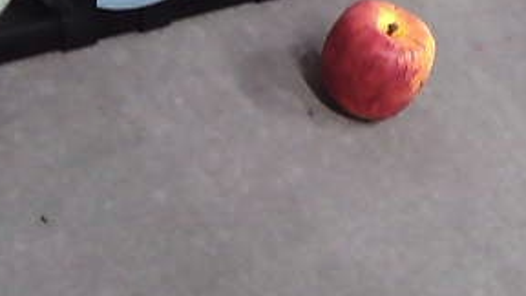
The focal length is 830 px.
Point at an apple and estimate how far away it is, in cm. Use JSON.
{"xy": [378, 46], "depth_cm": 51.2}
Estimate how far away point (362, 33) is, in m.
0.52
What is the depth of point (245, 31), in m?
0.57
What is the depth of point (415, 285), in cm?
48.3
